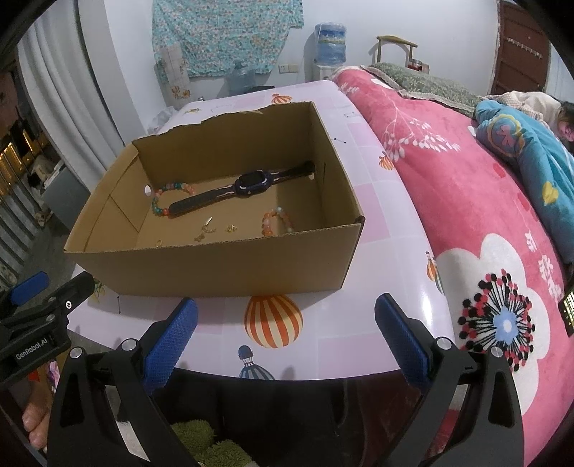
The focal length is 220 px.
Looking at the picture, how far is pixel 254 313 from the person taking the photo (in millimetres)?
221

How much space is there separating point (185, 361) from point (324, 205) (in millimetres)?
245

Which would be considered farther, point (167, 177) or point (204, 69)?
point (204, 69)

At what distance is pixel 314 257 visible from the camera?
16.2cm

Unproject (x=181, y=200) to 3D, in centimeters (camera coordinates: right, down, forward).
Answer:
(-16.0, -5.6, 31.4)

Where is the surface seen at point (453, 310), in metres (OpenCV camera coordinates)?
(0.190, 0.082, 0.183)

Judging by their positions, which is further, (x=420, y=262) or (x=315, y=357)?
(x=420, y=262)

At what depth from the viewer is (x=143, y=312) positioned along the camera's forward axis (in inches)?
8.95

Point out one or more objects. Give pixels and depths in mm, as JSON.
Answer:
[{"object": "pink floral blanket", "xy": [466, 201], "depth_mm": 228}]

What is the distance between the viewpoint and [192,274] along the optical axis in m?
0.178

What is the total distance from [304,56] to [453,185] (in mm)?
1973

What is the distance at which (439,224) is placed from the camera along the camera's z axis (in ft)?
0.767

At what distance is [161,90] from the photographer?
4.897 feet

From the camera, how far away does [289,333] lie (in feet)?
0.674

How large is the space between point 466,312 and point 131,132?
7.003 feet

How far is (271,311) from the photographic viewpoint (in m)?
0.220

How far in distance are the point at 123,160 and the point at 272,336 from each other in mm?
335

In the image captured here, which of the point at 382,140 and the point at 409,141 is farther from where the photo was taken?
the point at 382,140
